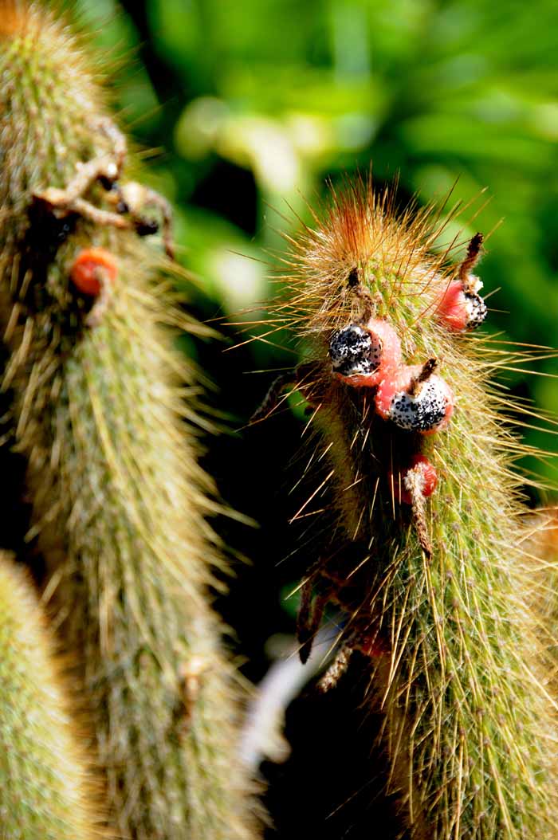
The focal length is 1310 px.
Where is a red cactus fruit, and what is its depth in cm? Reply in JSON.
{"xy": [416, 399], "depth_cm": 31.7}
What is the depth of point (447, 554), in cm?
34.7
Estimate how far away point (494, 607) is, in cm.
35.6
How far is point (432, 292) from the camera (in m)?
0.341
